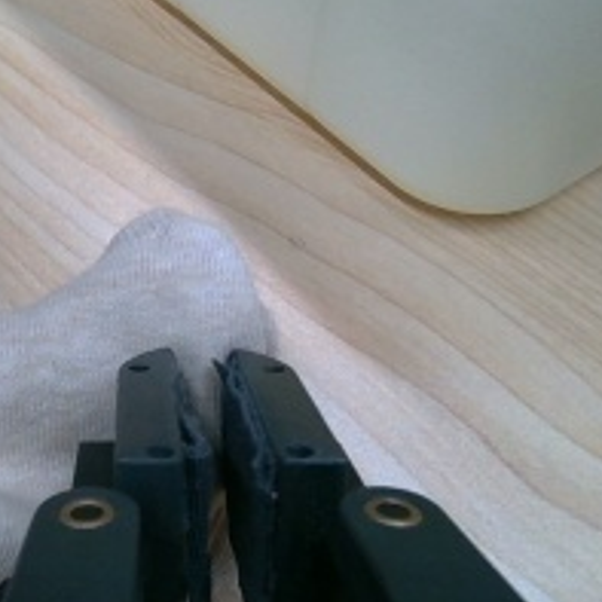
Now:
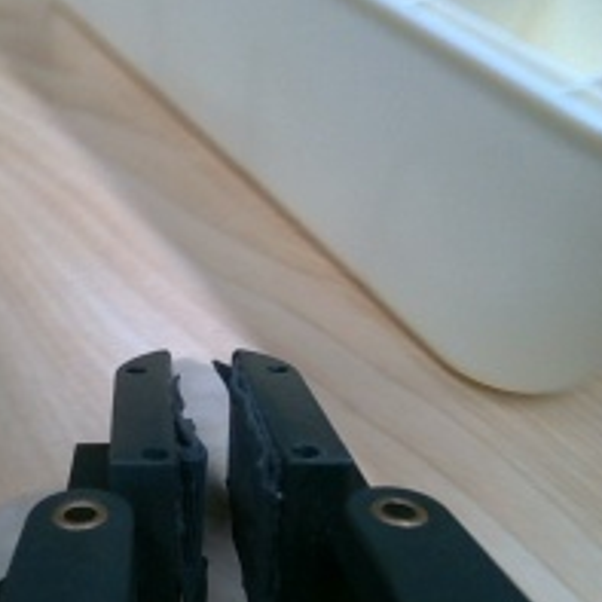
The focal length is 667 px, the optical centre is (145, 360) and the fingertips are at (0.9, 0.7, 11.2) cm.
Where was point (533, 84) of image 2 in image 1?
out of view
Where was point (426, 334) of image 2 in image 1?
[377, 160]
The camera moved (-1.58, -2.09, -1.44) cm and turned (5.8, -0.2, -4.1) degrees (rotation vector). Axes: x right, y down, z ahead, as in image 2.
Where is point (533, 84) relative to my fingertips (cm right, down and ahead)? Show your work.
Same point in image 1: out of view, so can't triangulate
Depth by eye ≈ 11.6 cm
Right of the camera = (x - centre x) × depth / focal length = (533 - 145) × 11.6 / 667 = 6.7 cm
Down from the camera = (y - centre y) × depth / focal length = (84 - 360) × 11.6 / 667 = -4.8 cm
From the fingertips = (right, down, depth) - fingertips = (6.7, -4.8, 11.6) - (0.9, 0.7, 11.2) = (5.8, -5.5, 0.4) cm
Would the fingertips close on that exact spot? no
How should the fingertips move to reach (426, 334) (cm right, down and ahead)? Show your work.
Same point in image 1: (377, 160)
Lens distortion: small
With the camera's turn undone = (377, 160) rotated by (-5.8, 0.2, 4.1) degrees = (385, 248)
Parallax in y = 248 - 334 = -86 px
Pixels from centre = 248 - 360 = -112 px
Depth = (focal length × move down - pixels from centre × move ahead) / parallax = (667 × (-2.09) - (-112) × (-1.44)) / (-86) = (-1394.03 - 161.28) / (-86) = -1555.31 / (-86) = 18.1 cm
Right of the camera = (x - centre x) × depth / focal length = (426 - 145) × 18.1 / 667 = 7.6 cm
Down from the camera = (y - centre y) × depth / focal length = (334 - 360) × 18.1 / 667 = -0.7 cm
From the fingertips = (right, down, depth) - fingertips = (7.6, -0.7, 18.1) - (0.9, 0.7, 11.2) = (6.7, -1.4, 6.9) cm
Would the fingertips close on that exact spot? no
